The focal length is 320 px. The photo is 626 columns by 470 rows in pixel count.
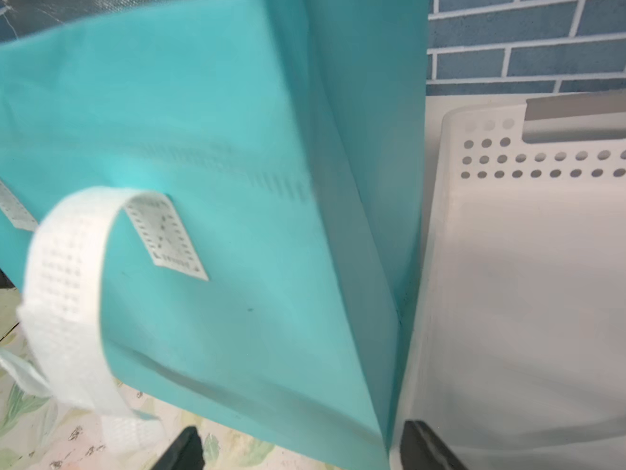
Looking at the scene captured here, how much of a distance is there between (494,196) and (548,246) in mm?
74

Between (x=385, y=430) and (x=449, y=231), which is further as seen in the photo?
(x=449, y=231)

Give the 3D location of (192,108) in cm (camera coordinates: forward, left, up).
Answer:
(6.7, 2.5, 2.5)

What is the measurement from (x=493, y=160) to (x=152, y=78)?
1.093ft

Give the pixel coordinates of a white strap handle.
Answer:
[64, 294]

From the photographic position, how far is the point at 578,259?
27.2cm

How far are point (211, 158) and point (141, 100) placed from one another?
19 millimetres

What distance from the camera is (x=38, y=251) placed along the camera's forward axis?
0.079 meters

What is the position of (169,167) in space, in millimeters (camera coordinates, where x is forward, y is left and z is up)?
(79, 36, 16)

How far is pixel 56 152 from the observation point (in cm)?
9.4

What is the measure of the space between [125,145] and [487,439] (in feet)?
0.810

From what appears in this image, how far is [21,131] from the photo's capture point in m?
0.096

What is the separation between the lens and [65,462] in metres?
0.255

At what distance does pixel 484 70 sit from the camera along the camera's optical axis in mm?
479

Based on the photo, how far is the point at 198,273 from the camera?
101mm

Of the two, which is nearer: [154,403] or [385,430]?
[385,430]

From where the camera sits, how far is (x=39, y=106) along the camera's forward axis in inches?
3.38

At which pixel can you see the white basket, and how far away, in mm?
(575, 166), 301 mm
